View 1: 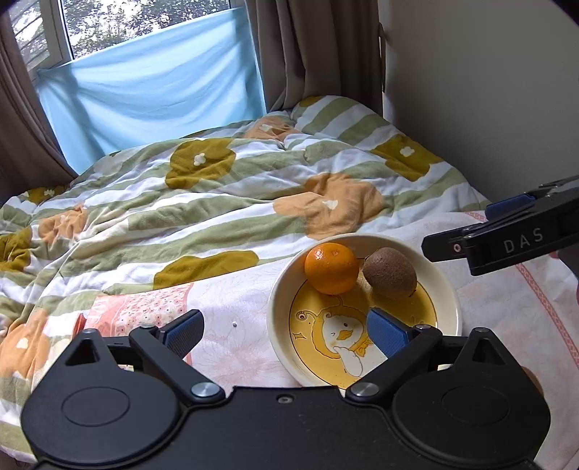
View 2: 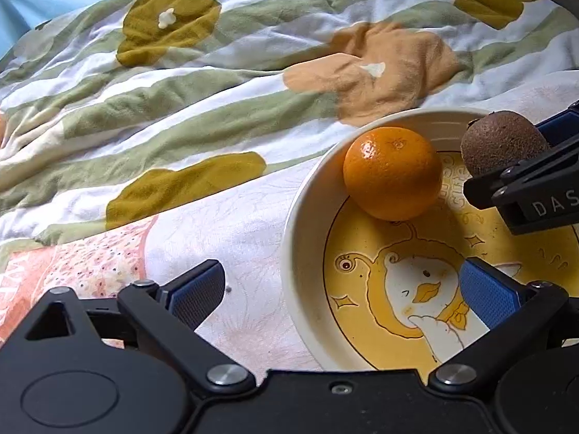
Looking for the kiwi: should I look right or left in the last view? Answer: right
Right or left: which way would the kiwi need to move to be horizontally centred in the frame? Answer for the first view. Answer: left
